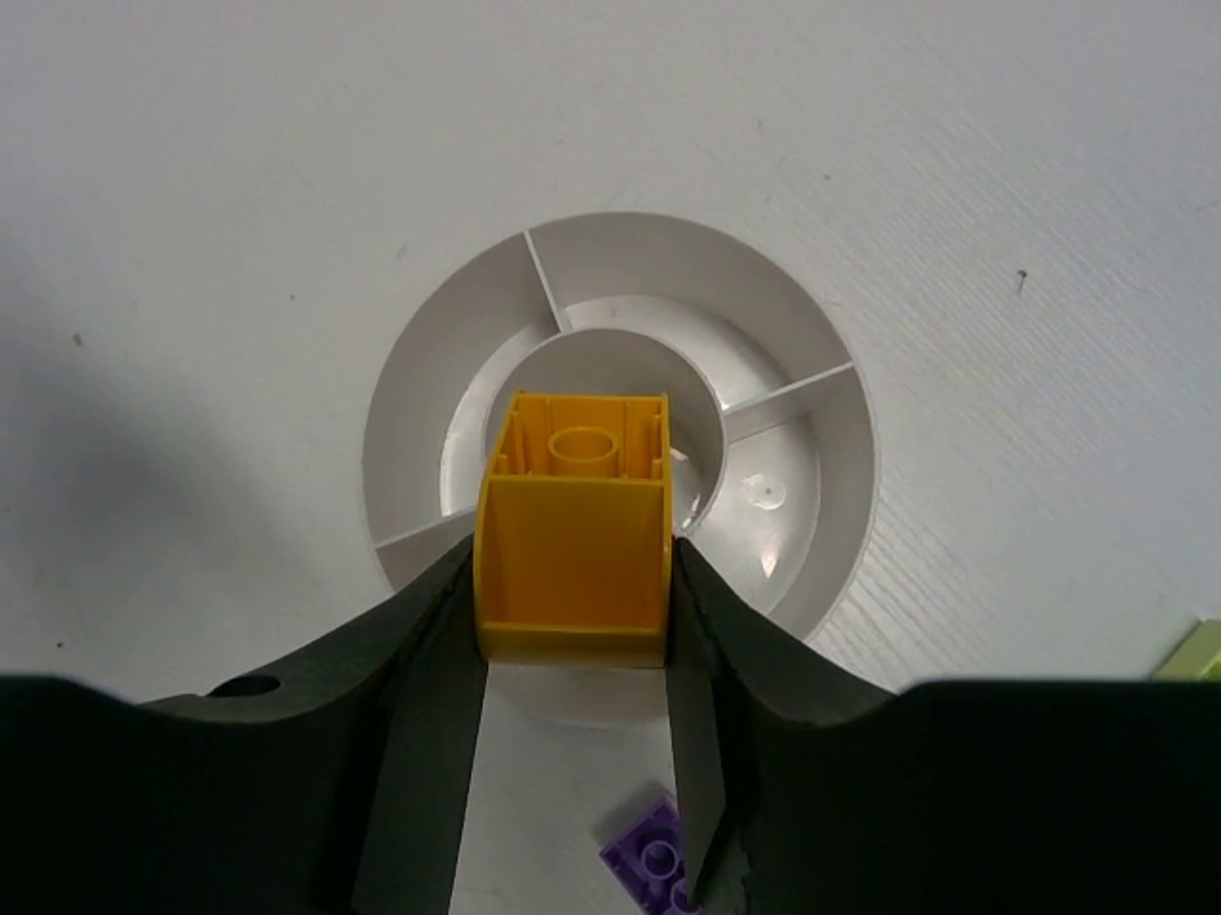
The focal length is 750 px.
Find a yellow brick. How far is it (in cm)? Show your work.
Pixel: (573, 544)
Edge pixels: (476, 525), (672, 533)
Apparent size = sqrt((672 - 476)^2 + (533 - 525)^2) = 196 px
Real size ≈ 3.2 cm
Distance from the camera = focal length * real size / apparent size = 750 * 3.2 / 196 = 12.2 cm
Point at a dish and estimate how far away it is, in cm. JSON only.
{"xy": [632, 260], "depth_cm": 25.1}
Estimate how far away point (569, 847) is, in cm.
29.1
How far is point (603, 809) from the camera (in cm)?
29.1
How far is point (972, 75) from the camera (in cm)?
31.3
